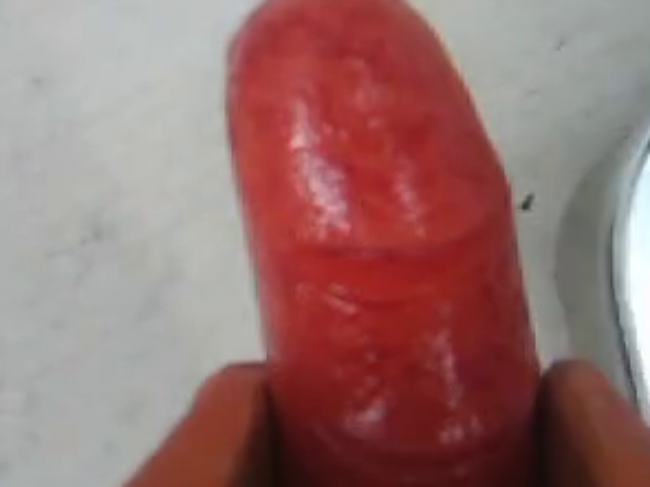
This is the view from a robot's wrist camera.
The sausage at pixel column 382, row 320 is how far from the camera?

100mm

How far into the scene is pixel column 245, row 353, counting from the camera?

216mm

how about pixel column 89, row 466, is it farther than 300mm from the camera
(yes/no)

no

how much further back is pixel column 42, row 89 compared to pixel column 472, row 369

112mm

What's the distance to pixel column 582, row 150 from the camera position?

224mm

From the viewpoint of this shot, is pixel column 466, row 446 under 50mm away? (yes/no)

no

